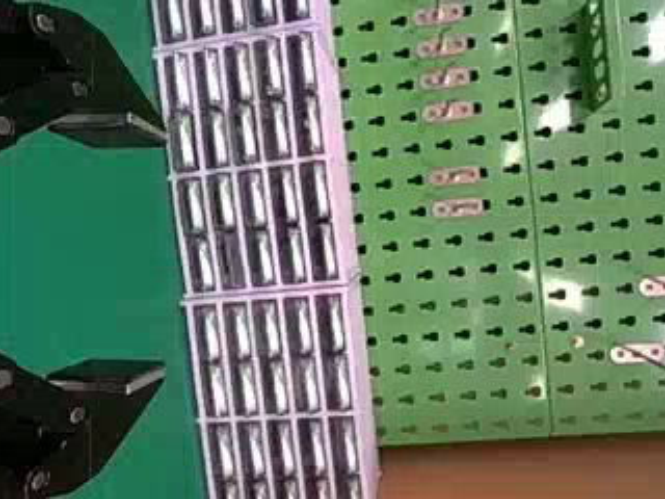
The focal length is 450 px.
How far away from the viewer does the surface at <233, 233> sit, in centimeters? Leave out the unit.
59.5
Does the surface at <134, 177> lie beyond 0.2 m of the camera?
yes
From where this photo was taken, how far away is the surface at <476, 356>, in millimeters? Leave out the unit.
695
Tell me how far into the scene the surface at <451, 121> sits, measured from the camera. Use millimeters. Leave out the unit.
687
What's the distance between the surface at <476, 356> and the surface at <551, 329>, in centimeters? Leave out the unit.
12.2
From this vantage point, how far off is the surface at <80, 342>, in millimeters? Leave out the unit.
427
